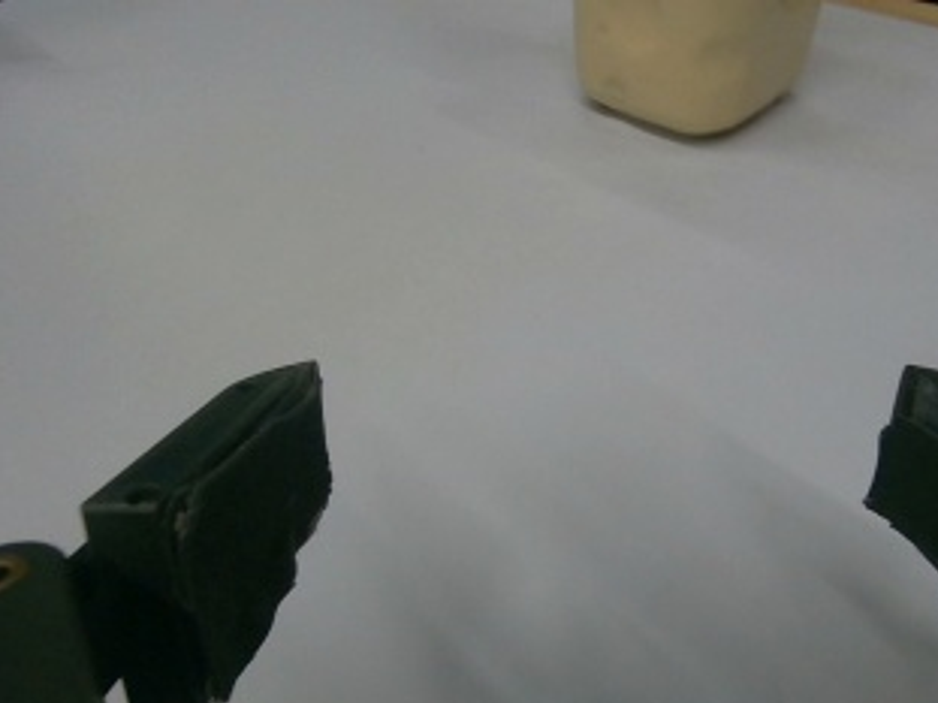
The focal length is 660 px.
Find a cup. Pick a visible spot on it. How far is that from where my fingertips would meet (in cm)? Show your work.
Where the fingertips would meet: at (587, 399), depth ~ 11.2 cm
Cup: at (695, 58), depth ~ 24.5 cm
Forward = object depth - fingertip depth = 24.5 - 11.2 = 13.3 cm
Right of the fingertips ~ 5.1 cm
Down from the fingertips ~ -12.0 cm
Total distance = sqrt(forward**2 + right**2 + down**2) = sqrt(13.3**2 + 5.1**2 + (-12.0)**2) = 18.6 cm
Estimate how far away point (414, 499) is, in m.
0.16
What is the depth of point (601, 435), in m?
0.17
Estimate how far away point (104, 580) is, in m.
0.06
